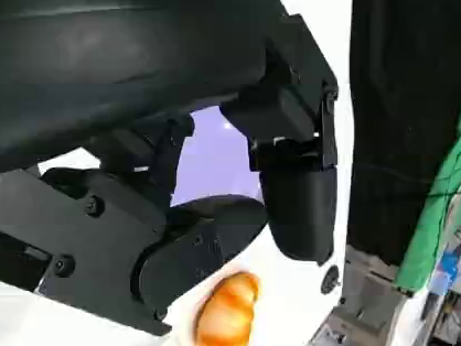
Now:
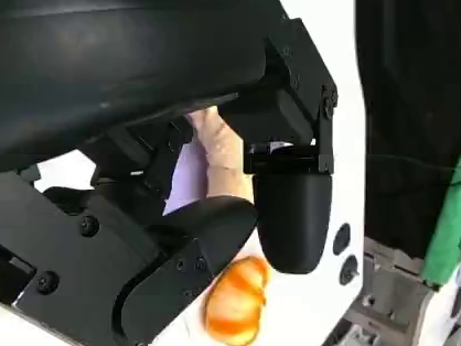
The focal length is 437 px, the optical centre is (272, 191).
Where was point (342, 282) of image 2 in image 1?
[323, 291]
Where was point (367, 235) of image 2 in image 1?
[348, 243]
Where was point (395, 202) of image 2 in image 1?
[374, 210]
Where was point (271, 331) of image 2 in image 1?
[259, 343]
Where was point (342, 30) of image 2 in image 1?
[337, 50]
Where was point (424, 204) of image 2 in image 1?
[402, 214]
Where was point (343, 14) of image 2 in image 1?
[339, 36]
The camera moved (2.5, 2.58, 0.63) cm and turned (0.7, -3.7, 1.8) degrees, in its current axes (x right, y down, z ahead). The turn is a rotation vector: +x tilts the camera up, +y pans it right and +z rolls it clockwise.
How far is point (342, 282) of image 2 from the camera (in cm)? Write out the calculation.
Same point in image 1: (323, 291)
Lens distortion: small
Without the rotation = (323, 291) rotated by (-0.7, 3.7, -1.8) degrees = (355, 296)
Parallax in y = 296 - 282 = 14 px
Pixels from centre = 296 - 191 = 105 px
Depth = (focal length × move down - pixels from centre × move ahead) / parallax = (437 × 2.58 - 105 × 0.63) / 14 = (1127.46 - 66.15) / 14 = 1061.31 / 14 = 75.8 cm
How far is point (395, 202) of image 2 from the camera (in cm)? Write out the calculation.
Same point in image 1: (374, 210)
Lens distortion: small
Without the rotation = (374, 210) rotated by (-0.7, 3.7, -1.8) degrees = (405, 212)
Parallax in x = 405 - 395 = 10 px
Pixels from centre = 405 - 272 = 133 px
Depth = (focal length × move right - pixels from centre × move ahead) / parallax = (437 × 2.5 - 133 × 0.63) / 10 = (1092.5 - 83.79) / 10 = 1008.71 / 10 = 100.9 cm
